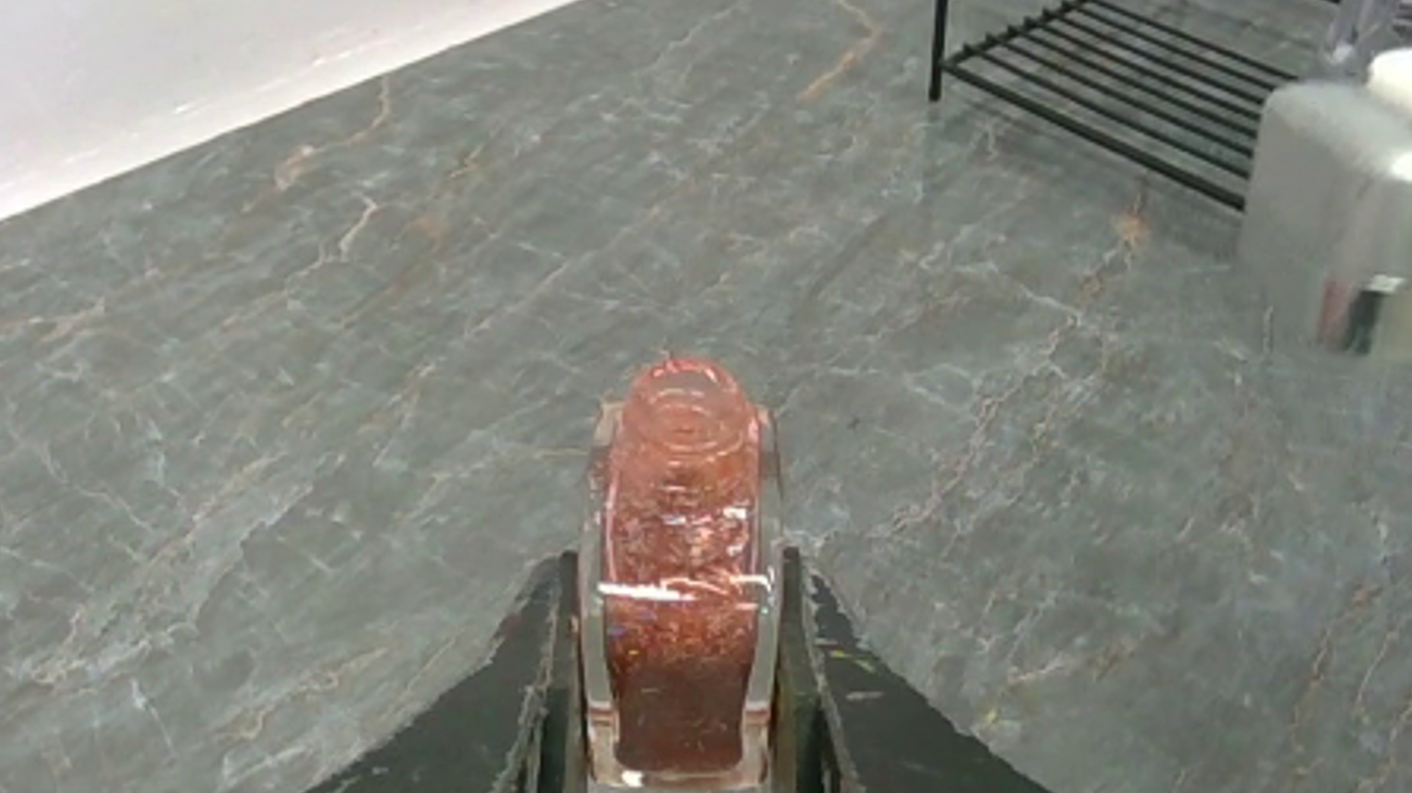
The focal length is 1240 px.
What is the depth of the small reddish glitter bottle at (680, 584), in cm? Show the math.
True span ≈ 4.5 cm
Endpoints: (680, 358), (680, 785)
Apparent span = 785 - 358 = 427 px
Distance from the camera = focal length * true span / apparent span = 1240 * 4.5 / 427 = 13.1 cm
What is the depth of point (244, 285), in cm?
48.7
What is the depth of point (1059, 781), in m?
0.31
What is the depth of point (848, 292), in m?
0.46
